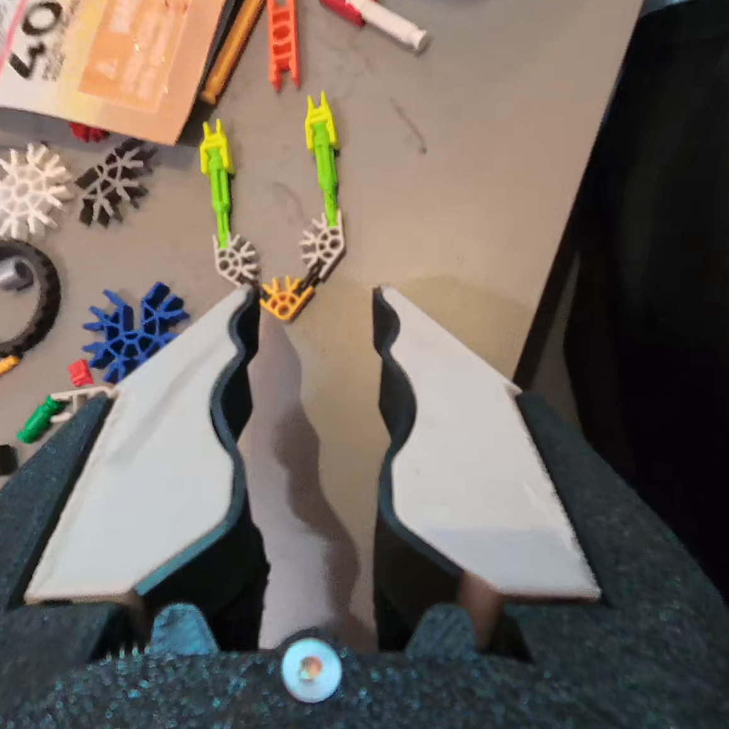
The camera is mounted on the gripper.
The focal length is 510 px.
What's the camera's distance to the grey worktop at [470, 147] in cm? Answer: 16.4
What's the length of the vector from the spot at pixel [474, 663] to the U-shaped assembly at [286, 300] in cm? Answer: 12.4
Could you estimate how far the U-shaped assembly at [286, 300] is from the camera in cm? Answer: 16.1
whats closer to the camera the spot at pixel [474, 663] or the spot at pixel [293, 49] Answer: spot at pixel [474, 663]
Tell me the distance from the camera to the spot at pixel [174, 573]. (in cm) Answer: 6.4
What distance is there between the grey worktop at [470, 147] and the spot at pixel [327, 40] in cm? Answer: 6.8
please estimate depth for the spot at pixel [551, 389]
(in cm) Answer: 16.3
